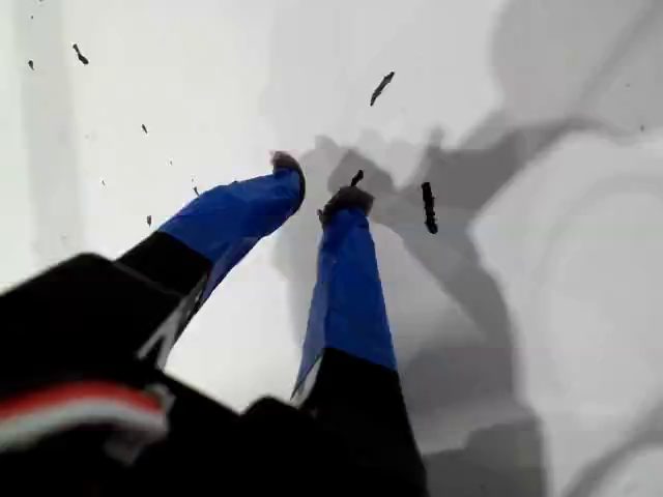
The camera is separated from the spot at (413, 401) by 192 mm.
